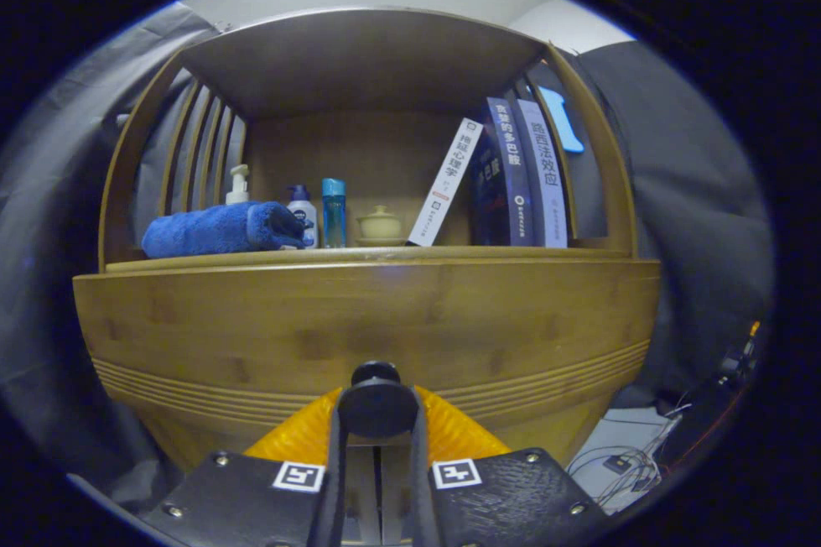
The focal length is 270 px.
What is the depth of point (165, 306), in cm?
16.1
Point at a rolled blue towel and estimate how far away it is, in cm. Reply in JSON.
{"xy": [218, 229], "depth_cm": 22.6}
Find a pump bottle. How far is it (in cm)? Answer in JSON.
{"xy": [238, 185], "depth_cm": 41.4}
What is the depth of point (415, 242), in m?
0.366
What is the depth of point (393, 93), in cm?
40.7
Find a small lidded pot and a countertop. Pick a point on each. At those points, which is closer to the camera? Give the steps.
Small lidded pot: pixel (380, 225), depth ≈ 41.4 cm
Countertop: pixel (374, 257), depth ≈ 17.1 cm
Depths: 17.1 < 41.4
Closer to the camera: countertop
